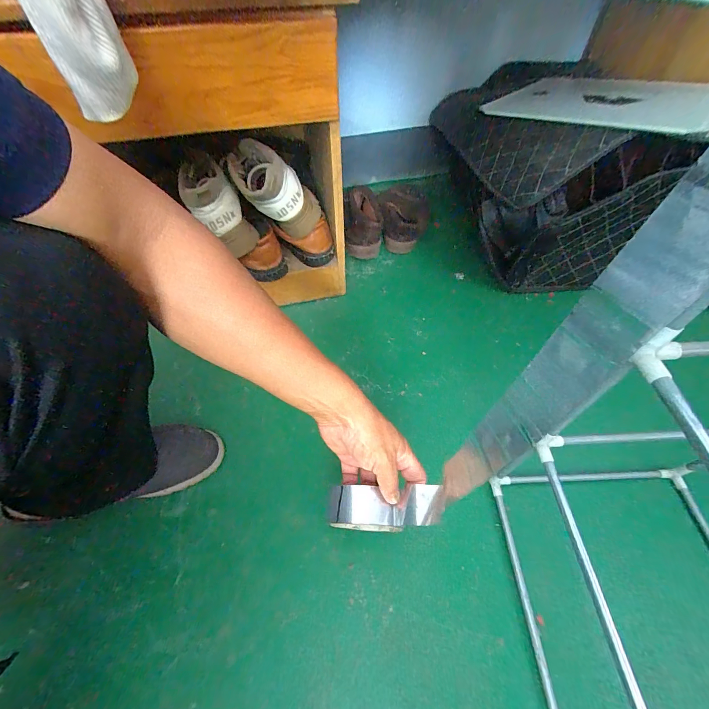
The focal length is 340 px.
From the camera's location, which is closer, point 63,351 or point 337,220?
point 63,351

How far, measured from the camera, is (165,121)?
0.423 m

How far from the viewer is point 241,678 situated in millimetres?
389

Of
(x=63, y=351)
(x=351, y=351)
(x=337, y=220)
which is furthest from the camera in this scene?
(x=351, y=351)

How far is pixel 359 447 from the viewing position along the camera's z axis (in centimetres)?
35.1

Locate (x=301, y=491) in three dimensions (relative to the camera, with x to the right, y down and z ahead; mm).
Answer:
(-82, 210, 519)

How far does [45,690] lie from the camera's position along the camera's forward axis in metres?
0.392

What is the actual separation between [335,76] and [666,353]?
46.3 cm

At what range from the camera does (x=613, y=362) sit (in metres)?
0.191

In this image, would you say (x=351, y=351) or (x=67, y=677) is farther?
(x=351, y=351)

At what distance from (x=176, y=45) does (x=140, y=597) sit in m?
0.662

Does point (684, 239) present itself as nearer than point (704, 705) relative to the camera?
Yes

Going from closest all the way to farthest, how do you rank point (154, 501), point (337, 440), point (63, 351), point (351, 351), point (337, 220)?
point (63, 351)
point (337, 440)
point (154, 501)
point (337, 220)
point (351, 351)

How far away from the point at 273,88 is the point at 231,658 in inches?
27.35

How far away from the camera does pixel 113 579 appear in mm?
445

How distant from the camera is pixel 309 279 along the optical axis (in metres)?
0.696

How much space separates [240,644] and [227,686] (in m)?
0.039

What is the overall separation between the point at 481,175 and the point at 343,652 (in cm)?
91.4

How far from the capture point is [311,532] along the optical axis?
0.477 metres

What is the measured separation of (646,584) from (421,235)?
0.743 metres

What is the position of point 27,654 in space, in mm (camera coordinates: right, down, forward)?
(-394, 361, 408)

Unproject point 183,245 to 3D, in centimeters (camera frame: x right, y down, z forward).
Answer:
(-13.1, -8.4, 26.1)

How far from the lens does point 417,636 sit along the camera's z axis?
41.0 cm
